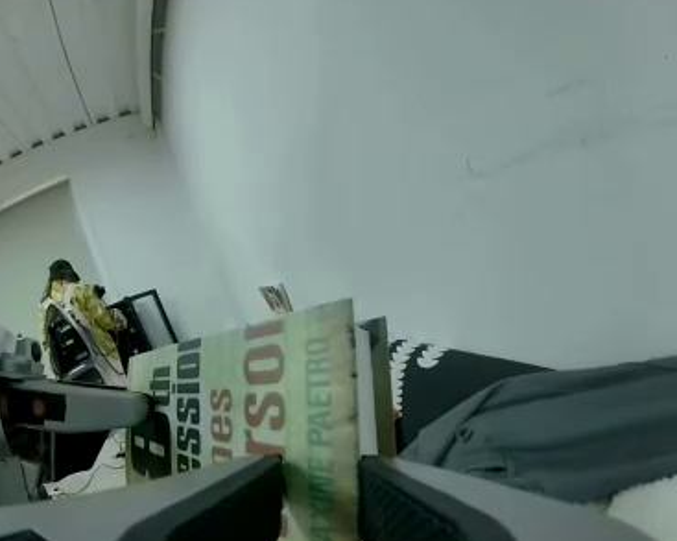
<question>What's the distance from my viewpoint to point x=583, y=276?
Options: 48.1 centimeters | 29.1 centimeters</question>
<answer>29.1 centimeters</answer>
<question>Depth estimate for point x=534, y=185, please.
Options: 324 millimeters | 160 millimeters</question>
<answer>324 millimeters</answer>
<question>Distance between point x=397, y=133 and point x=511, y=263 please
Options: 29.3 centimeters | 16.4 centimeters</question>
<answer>29.3 centimeters</answer>
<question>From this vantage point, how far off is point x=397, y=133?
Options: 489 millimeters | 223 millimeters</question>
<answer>489 millimeters</answer>
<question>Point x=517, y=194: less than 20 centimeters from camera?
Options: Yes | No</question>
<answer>No</answer>
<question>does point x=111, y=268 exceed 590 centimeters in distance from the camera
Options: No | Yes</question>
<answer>No</answer>
